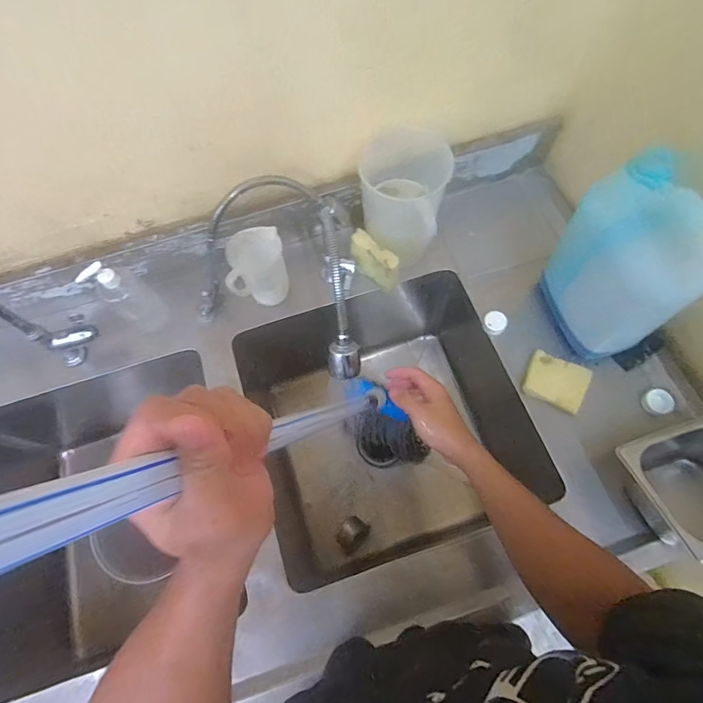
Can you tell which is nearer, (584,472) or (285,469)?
(584,472)

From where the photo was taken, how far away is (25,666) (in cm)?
71.1

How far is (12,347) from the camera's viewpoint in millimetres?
877

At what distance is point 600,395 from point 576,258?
24.0cm

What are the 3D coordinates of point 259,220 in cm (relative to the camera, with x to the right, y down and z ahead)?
(-16.4, -23.5, 75.7)

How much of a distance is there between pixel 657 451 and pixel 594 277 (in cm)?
31.2

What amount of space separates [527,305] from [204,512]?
2.397 ft

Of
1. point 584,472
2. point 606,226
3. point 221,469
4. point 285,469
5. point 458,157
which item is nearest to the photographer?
point 221,469

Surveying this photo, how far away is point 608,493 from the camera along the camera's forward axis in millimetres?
677

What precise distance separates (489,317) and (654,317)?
0.832ft

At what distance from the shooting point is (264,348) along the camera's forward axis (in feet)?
2.952

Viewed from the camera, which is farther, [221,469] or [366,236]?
[366,236]

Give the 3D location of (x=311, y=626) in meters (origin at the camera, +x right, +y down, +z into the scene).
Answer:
(-0.059, 0.399, 0.613)

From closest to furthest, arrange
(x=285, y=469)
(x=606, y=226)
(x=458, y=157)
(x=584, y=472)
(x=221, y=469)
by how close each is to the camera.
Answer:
(x=221, y=469)
(x=606, y=226)
(x=584, y=472)
(x=458, y=157)
(x=285, y=469)

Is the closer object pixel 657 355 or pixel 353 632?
pixel 353 632

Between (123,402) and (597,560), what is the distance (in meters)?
1.135

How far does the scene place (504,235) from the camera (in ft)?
2.776

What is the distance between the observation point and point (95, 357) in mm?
817

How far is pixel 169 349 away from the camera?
89.7cm

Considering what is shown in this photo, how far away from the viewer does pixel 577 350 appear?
0.751 m

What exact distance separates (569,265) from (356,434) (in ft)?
1.900

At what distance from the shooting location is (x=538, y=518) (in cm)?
48.4

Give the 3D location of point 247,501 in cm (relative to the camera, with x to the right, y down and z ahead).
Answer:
(-5.4, 7.7, 21.8)
